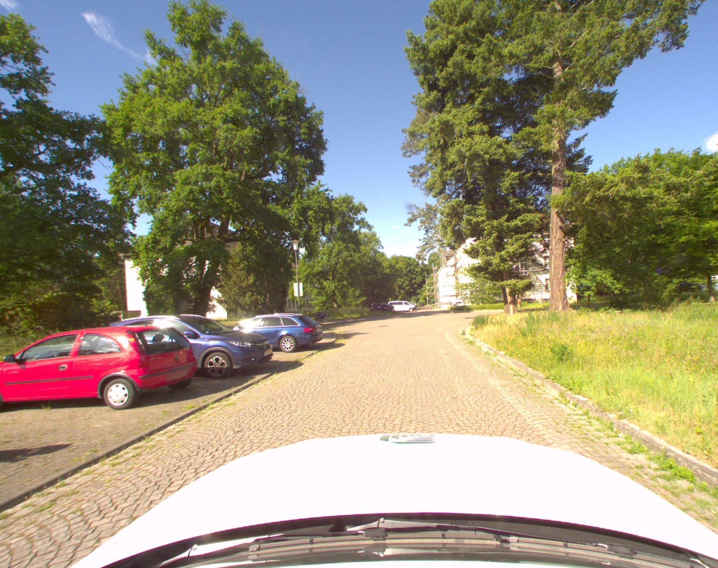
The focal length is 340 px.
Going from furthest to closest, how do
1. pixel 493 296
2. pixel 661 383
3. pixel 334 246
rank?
1. pixel 334 246
2. pixel 493 296
3. pixel 661 383

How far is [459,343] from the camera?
12.8 metres

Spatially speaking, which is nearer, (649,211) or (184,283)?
(649,211)

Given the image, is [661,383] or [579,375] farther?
[579,375]

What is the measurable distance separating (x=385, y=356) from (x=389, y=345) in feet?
11.0

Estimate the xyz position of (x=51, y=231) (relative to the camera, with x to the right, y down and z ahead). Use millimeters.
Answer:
(-16964, -2809, 21984)

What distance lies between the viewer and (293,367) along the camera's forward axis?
406 inches

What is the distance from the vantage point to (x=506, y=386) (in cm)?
588

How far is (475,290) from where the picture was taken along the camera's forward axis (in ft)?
157

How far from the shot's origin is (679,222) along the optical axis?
22551 millimetres

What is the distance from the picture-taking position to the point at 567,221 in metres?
16.6

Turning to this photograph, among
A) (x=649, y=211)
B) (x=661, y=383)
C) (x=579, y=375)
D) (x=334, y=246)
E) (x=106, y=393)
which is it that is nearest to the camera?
(x=661, y=383)

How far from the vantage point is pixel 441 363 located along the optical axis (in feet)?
27.3

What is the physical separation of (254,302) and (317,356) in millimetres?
37395

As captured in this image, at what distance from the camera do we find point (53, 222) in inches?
799

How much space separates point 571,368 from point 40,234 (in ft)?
83.4

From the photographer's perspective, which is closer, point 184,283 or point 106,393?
point 106,393

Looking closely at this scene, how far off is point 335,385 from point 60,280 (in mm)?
27029

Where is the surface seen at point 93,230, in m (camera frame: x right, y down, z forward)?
(-13.39, -2.63, 19.82)

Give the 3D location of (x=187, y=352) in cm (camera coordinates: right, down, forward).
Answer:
(-349, 143, 760)

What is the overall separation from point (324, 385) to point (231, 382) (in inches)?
111

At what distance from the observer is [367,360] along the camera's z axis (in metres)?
9.77

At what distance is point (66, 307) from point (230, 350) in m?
26.8
